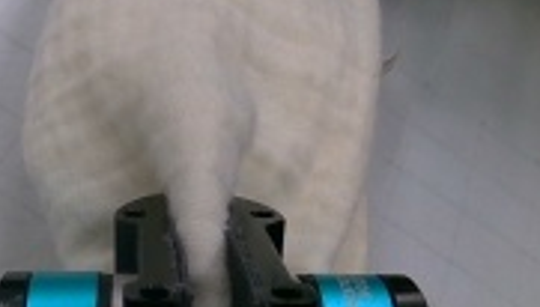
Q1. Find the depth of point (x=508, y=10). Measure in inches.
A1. Looks like 11.6 inches.

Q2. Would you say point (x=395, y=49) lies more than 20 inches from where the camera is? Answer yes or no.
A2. No.

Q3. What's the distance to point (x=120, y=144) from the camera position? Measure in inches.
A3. The depth is 4.0 inches.

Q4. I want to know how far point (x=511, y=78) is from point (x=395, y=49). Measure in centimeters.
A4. I get 5.2 centimeters.

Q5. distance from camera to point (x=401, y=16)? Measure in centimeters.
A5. Depth: 25.8 centimeters.

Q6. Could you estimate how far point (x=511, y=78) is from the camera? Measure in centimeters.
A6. Depth: 27.1 centimeters.

